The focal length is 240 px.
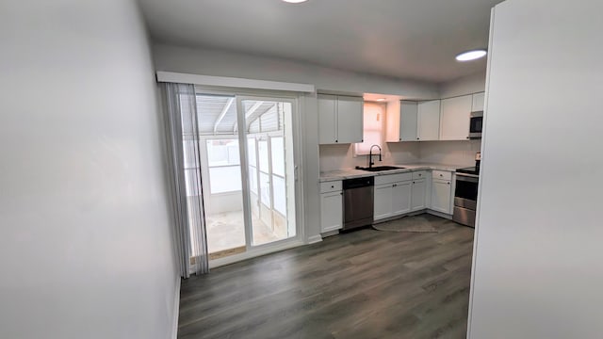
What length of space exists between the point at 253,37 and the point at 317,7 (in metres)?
0.77

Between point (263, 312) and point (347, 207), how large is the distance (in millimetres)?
2072

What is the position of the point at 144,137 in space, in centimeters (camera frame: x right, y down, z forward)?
(-93, -19, 143)

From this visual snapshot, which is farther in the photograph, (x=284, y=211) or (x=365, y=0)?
(x=284, y=211)

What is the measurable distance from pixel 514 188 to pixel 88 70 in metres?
1.92

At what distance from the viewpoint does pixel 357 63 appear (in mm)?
3180

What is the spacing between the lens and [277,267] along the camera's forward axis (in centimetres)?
282

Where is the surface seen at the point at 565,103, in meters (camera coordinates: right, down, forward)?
(1.25, -0.31, 1.14)

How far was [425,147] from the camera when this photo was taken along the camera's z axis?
5.17 meters

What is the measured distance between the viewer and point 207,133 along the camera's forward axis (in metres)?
4.78

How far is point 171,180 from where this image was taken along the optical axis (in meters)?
2.49

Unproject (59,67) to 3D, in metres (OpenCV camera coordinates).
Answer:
(-0.49, -0.21, 0.48)

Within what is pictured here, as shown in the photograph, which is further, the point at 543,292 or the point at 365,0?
the point at 365,0

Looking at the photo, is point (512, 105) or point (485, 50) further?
point (485, 50)

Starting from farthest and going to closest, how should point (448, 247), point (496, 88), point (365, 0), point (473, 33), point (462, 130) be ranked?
point (462, 130), point (448, 247), point (473, 33), point (365, 0), point (496, 88)

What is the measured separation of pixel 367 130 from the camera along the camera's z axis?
462 cm

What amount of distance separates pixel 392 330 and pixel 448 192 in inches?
122

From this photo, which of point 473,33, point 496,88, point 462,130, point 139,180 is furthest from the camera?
point 462,130

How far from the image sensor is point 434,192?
4445 millimetres

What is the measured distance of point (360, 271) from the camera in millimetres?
2715

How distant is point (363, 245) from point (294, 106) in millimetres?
2128

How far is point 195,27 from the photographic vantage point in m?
2.11

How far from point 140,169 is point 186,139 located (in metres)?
1.37
